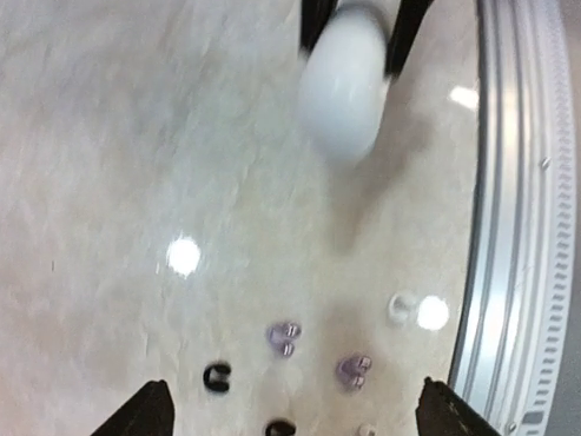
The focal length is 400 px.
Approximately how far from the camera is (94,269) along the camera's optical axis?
311 mm

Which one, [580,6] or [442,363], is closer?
[442,363]

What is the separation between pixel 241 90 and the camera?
351 mm

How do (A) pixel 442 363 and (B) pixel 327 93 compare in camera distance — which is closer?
(B) pixel 327 93

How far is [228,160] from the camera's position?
338 millimetres

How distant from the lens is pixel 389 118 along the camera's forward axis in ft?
1.18

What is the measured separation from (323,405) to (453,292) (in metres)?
0.15

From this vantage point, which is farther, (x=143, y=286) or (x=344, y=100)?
(x=143, y=286)

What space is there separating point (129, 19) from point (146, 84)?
0.09 m

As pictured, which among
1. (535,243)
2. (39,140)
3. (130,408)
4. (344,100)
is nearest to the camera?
(130,408)

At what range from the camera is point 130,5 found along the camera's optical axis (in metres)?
0.36

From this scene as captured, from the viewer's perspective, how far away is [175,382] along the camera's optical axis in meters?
0.30

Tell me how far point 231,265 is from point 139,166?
0.12 meters

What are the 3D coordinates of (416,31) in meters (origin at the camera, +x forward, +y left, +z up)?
(0.117, -0.041, 0.061)

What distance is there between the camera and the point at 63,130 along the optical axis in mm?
327

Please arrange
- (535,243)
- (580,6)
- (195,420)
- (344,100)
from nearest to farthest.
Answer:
(344,100) → (195,420) → (535,243) → (580,6)

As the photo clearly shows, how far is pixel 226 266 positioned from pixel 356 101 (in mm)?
234

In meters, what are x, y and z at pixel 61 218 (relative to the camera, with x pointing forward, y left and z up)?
(0.314, 0.201, -0.002)

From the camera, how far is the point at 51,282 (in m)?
0.30

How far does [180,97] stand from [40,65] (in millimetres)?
163

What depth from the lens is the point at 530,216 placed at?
1.181ft

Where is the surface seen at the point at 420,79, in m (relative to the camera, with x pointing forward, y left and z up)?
(0.372, -0.130, 0.138)

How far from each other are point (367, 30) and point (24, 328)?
0.35m
